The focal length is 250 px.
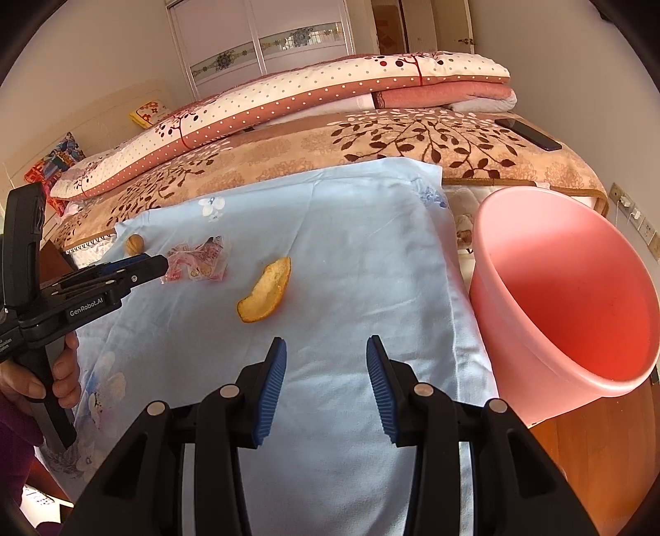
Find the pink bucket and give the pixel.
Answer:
[578,289]

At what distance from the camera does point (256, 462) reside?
11.8 centimetres

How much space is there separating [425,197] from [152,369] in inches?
12.65

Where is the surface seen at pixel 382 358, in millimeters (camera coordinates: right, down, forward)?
(22, 32, 98)

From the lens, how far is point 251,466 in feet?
0.38

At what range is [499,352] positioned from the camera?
14.5 cm

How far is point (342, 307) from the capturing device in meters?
0.19

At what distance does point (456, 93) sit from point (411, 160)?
0.36 meters

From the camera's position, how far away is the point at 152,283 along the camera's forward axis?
0.25m

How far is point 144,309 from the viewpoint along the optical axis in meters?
0.22

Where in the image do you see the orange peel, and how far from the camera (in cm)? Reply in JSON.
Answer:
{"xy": [264, 297], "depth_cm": 18.9}

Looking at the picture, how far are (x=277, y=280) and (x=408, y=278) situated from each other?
0.339 feet

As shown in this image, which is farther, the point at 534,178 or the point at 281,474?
the point at 534,178

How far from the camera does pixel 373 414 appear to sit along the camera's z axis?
0.13m

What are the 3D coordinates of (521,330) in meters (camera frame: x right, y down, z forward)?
(0.108, 0.028, 0.110)

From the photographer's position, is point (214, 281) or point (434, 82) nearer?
point (214, 281)

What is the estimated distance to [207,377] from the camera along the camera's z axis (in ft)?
0.54

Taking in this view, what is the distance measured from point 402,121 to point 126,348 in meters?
0.53

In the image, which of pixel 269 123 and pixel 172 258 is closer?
pixel 172 258
